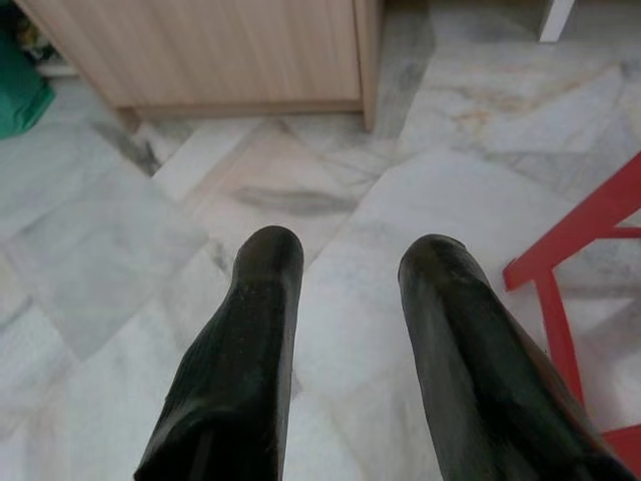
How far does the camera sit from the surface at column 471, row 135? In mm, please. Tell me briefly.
About 805 millimetres.
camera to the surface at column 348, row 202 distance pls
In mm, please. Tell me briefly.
778 millimetres or so.
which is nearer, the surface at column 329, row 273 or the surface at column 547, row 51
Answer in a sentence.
It looks like the surface at column 329, row 273 is nearer.
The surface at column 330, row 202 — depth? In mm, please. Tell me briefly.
Estimated at 784 millimetres.
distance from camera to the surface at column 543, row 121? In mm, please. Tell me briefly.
Around 797 millimetres.
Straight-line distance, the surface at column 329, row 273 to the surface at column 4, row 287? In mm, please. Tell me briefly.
Close to 660 millimetres.
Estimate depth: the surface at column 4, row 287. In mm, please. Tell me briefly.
Depth: 813 millimetres.
